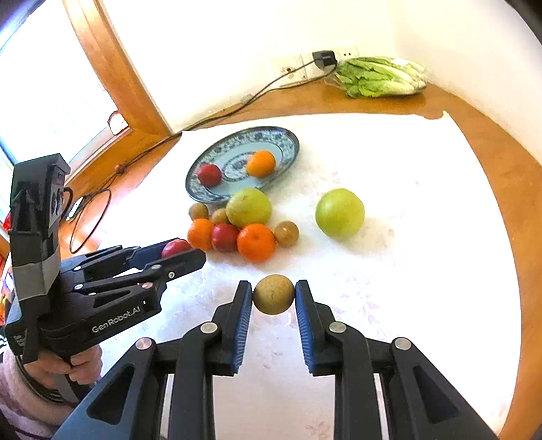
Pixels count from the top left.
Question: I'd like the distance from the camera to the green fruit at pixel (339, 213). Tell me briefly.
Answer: Somewhere near 17.6 centimetres.

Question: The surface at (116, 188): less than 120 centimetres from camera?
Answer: Yes.

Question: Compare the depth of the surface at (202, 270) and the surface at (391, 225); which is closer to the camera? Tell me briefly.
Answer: Should be the surface at (391, 225).

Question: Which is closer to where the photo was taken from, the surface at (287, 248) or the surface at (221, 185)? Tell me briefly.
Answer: Closer: the surface at (287, 248)

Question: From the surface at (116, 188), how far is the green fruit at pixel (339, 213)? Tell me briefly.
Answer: Approximately 56.7 centimetres.

